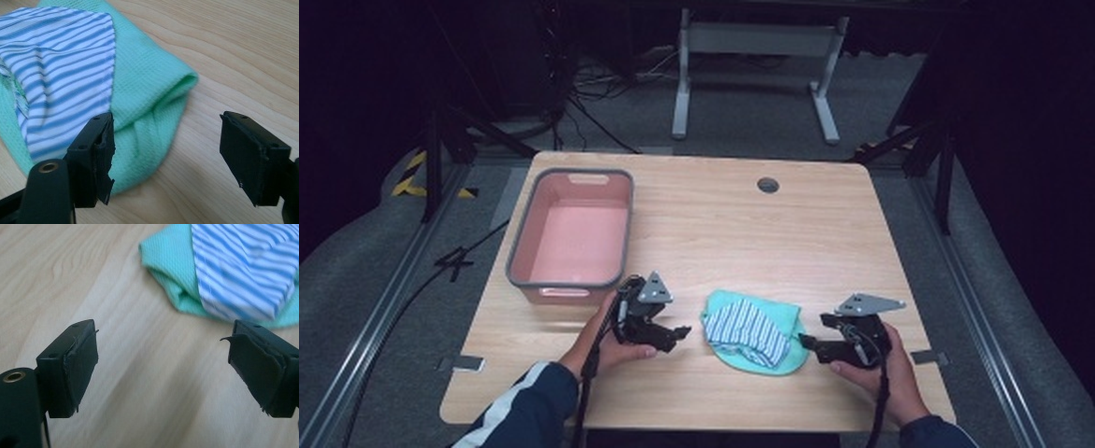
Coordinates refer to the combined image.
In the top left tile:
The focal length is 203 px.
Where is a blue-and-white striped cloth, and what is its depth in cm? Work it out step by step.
Location: (54, 65)
Endpoints: (13, 93), (115, 44)
Size in the image = √((115 − 13)² + (93 − 44)²) = 113 px
True size ≈ 8.1 cm
Distance from the camera = focal length × true size / size in the image = 203 × 8.1 / 113 = 14.6 cm
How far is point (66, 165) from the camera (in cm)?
6.5
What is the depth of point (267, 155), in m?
0.07
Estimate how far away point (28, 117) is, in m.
0.13
